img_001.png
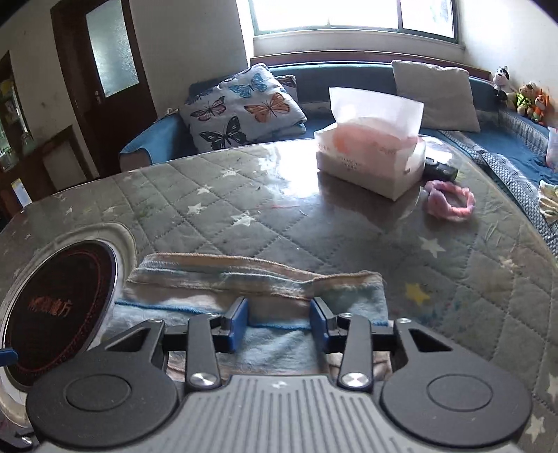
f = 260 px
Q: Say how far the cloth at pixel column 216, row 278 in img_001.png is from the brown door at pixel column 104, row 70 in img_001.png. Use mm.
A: 2719 mm
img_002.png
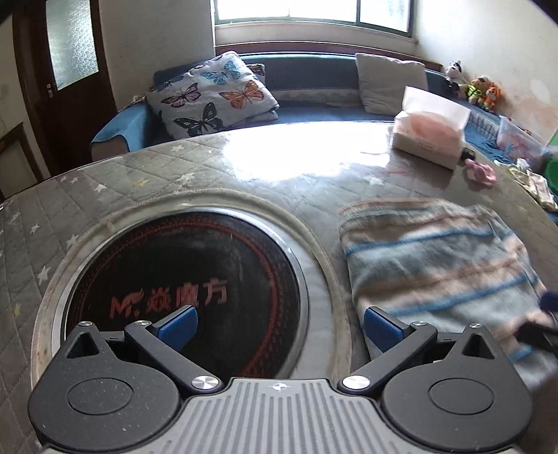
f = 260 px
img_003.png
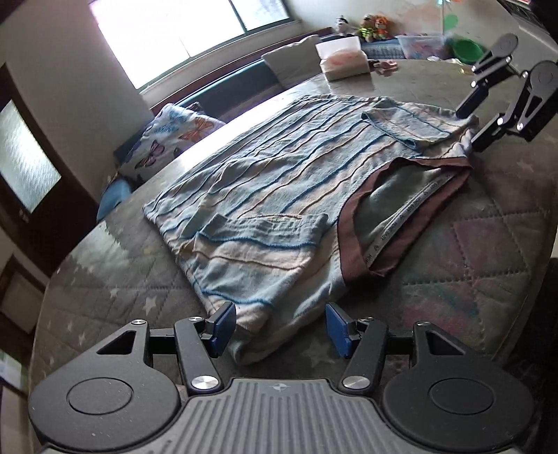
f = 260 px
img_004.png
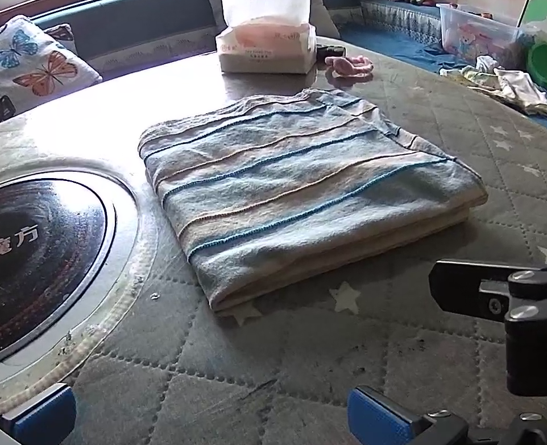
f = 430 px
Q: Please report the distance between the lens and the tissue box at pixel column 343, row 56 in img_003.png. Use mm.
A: 530 mm
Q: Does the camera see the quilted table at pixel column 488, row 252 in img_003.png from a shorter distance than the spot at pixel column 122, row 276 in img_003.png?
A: yes
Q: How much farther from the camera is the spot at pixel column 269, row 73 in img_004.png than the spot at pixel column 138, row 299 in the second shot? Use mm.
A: 351 mm
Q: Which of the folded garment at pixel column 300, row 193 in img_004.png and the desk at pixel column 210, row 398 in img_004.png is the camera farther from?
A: the folded garment
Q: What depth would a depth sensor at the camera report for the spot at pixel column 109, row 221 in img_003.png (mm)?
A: 516 mm
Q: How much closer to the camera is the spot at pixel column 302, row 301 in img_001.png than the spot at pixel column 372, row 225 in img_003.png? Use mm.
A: 42 mm
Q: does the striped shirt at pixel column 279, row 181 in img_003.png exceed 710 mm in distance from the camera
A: no
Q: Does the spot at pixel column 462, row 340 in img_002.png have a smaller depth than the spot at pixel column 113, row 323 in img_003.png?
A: yes
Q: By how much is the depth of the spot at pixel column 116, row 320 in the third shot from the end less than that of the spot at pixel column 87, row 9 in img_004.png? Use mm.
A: 1368 mm
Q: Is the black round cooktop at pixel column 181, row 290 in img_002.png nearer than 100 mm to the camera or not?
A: no
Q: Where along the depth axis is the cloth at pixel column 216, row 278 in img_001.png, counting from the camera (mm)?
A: 175 mm
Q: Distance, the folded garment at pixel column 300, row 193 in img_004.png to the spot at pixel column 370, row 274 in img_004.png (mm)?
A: 69 mm
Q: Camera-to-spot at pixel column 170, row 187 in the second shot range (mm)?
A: 315 mm
